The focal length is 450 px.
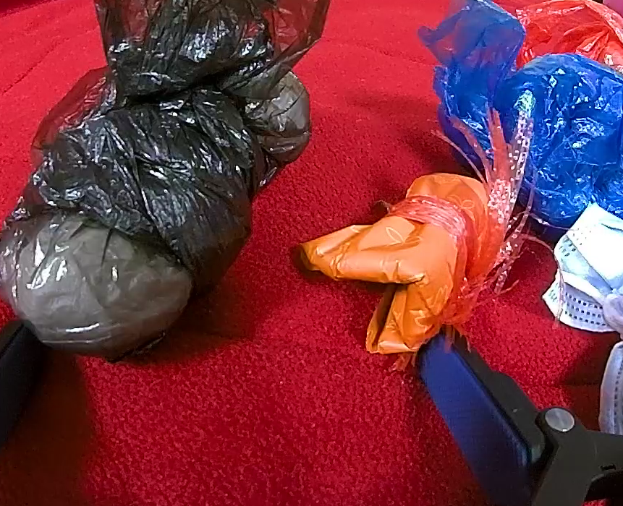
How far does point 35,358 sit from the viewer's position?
9.1 cm

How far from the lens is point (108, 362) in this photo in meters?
0.100

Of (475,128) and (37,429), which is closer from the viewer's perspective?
(37,429)

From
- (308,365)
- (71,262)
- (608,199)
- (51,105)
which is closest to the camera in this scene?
(71,262)

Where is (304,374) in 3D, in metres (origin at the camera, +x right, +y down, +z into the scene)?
(-0.001, 0.030, 0.107)

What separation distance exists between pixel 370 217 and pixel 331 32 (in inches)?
6.26

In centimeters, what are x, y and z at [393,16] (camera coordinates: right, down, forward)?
(6.5, -16.7, 28.6)

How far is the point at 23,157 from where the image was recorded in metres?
0.138

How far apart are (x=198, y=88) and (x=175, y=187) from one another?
0.090 ft

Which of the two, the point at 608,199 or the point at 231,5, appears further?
the point at 608,199

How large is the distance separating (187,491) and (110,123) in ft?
0.279

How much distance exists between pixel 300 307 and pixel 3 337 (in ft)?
0.248

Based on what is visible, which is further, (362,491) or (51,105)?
(51,105)

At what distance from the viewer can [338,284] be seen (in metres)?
0.125

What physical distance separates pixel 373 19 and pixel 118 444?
0.288 meters

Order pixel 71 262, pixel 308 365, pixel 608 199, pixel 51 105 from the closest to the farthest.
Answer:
pixel 71 262, pixel 308 365, pixel 608 199, pixel 51 105

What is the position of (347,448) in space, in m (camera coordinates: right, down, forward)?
(0.010, 0.046, 0.097)

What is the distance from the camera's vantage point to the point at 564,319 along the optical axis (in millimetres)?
128

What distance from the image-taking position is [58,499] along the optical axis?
2.98 inches

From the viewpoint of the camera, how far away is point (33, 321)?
80mm

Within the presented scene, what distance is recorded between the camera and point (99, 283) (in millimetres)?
80

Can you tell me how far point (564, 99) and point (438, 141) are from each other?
0.210 ft

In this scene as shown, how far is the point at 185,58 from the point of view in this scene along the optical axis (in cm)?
9.0
